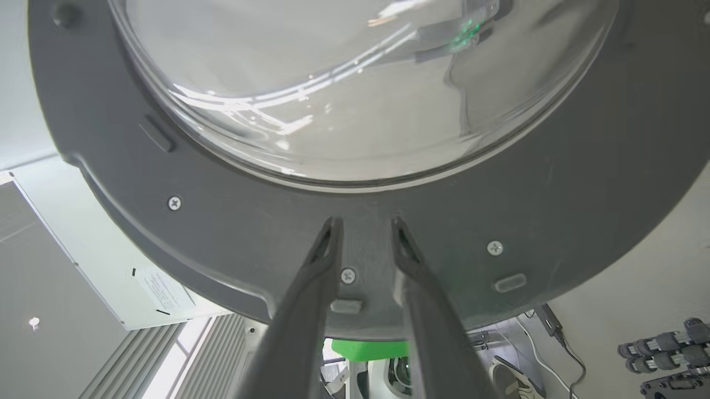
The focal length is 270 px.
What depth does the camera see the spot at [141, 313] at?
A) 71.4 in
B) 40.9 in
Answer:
B
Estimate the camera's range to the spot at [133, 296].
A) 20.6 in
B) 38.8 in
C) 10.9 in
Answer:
B
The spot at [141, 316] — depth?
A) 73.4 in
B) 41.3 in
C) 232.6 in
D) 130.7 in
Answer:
B
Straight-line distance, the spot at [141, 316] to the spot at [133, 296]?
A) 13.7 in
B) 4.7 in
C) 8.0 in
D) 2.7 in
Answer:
B
